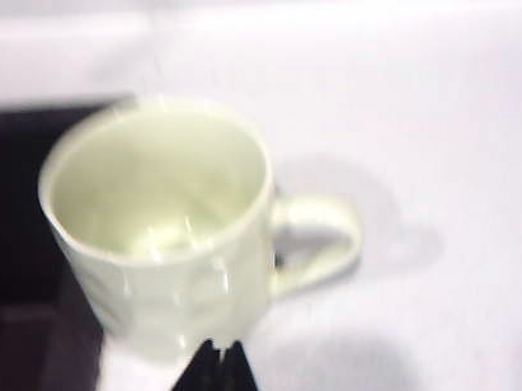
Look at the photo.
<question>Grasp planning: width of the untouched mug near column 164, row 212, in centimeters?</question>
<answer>approximately 8.7 centimeters</answer>
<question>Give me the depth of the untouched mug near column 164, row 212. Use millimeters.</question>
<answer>approximately 298 millimeters</answer>
